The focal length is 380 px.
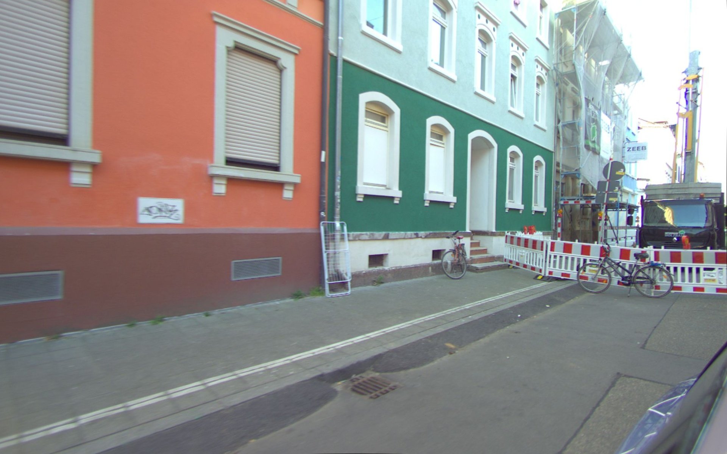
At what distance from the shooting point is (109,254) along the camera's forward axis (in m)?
4.46

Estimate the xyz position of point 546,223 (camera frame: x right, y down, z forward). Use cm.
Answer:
(756, 2, 1510)

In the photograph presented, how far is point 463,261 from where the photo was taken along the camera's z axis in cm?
972

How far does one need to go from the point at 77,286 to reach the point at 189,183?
5.80 feet

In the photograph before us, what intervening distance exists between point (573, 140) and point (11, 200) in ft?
63.3

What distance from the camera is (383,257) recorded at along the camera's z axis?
8273 millimetres

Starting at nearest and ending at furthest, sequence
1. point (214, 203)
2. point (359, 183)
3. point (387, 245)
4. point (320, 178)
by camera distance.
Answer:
point (214, 203), point (320, 178), point (359, 183), point (387, 245)

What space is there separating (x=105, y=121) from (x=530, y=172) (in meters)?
13.2

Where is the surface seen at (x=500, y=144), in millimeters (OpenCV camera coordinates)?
(4545, -2412, 12058)

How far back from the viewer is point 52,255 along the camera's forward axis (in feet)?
13.4

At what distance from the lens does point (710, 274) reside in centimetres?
1094

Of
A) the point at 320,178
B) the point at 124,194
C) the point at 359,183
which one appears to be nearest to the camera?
the point at 124,194

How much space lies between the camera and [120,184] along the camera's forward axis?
4.65m

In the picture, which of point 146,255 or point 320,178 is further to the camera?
point 320,178

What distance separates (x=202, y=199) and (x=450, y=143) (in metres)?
6.82

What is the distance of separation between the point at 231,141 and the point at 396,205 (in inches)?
154

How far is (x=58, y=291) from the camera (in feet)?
13.6

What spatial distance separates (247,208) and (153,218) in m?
1.34

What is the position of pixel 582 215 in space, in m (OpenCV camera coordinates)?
(11.17, -0.35, 18.71)

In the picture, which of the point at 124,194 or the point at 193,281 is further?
the point at 193,281

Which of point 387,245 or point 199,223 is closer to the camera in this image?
point 199,223

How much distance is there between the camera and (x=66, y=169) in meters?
4.25

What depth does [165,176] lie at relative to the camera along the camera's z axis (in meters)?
5.01
